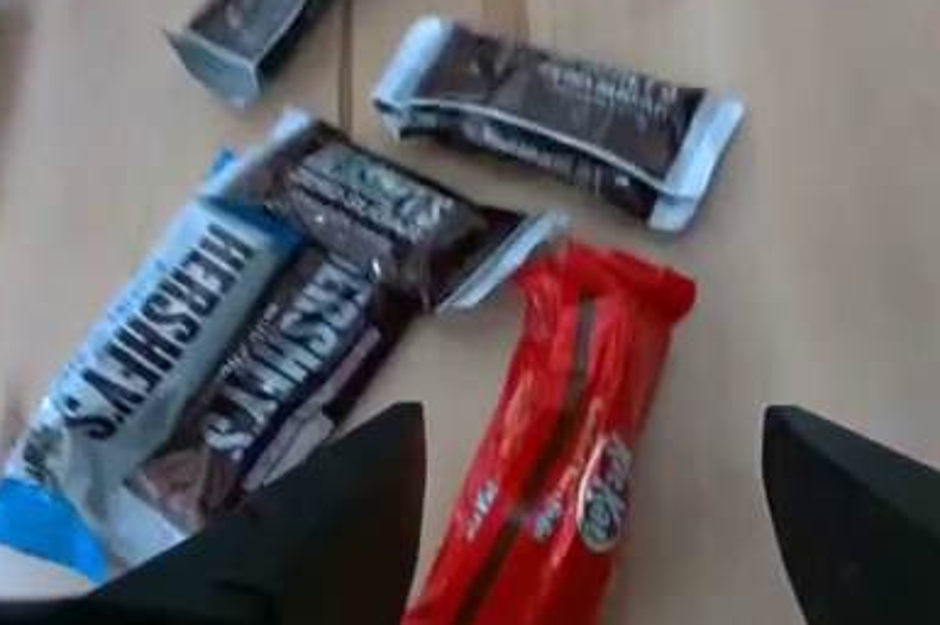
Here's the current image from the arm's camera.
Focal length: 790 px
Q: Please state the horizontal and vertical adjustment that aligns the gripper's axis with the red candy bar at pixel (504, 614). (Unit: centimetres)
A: left 1.3 centimetres and down 3.6 centimetres
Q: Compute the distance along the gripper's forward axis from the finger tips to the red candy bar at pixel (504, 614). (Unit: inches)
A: 0.2 inches
